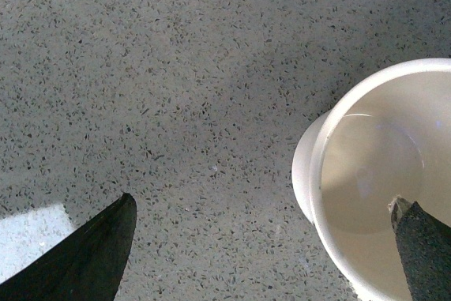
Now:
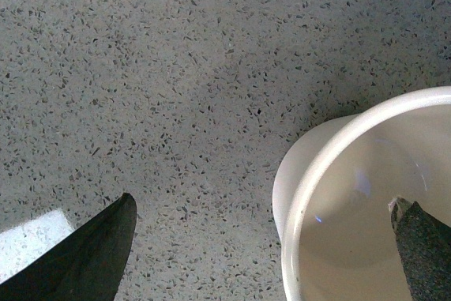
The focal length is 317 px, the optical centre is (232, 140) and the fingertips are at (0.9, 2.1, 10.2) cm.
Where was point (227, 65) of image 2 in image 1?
[264, 51]
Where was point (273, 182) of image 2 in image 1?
[293, 153]
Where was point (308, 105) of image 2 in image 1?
[329, 92]
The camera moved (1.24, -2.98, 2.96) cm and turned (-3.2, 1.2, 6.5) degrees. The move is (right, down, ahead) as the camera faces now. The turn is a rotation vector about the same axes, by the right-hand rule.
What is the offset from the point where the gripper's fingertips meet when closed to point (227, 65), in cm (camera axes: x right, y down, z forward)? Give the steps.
In image 1: (264, 51)
Lens distortion: small
With the camera's turn undone = (264, 51) rotated by (3.2, -1.2, -6.5) degrees = (246, 29)
Shift in y = 29 - 65 = -36 px
Pixels from centre = 29 - 140 = -111 px
Depth = (focal length · move down - pixels from centre · move ahead) / shift = (317 · (-2.98) - (-111) · 2.96) / (-36) = (-944.66 - (-328.56)) / (-36) = -616.1 / (-36) = 17.1 cm
Right of the camera = (x - centre x) · depth / focal length = (227 - 232) · 17.1 / 317 = -0.3 cm
Down from the camera = (y - centre y) · depth / focal length = (65 - 140) · 17.1 / 317 = -4.0 cm
From the fingertips = (right, down, depth) - fingertips = (-0.3, -4.0, 17.1) - (0.9, 2.1, 10.2) = (-1.2, -6.1, 6.9) cm
Between the fingers? no
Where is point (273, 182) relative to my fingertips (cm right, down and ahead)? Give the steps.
In image 1: (293, 153)
Lens distortion: small
With the camera's turn undone = (293, 153) rotated by (3.2, -1.2, -6.5) degrees = (286, 129)
Shift in y = 129 - 182 = -53 px
Pixels from centre = 129 - 140 = -11 px
Depth = (focal length · move down - pixels from centre · move ahead) / shift = (317 · (-2.98) - (-11) · 2.96) / (-53) = (-944.66 - (-32.56)) / (-53) = -912.1 / (-53) = 17.2 cm
Right of the camera = (x - centre x) · depth / focal length = (273 - 232) · 17.2 / 317 = 2.2 cm
Down from the camera = (y - centre y) · depth / focal length = (182 - 140) · 17.2 / 317 = 2.3 cm
From the fingertips = (right, down, depth) - fingertips = (2.2, 2.3, 17.2) - (0.9, 2.1, 10.2) = (1.3, 0.2, 7.0) cm
Between the fingers? no
